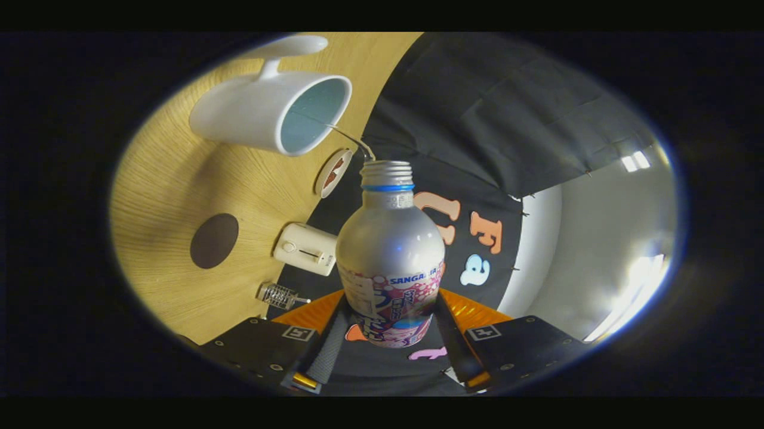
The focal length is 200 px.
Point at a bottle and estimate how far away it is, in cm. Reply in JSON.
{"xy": [391, 249], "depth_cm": 9.2}
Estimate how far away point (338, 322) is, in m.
0.102
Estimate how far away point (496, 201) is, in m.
1.031
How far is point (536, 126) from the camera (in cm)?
53.3
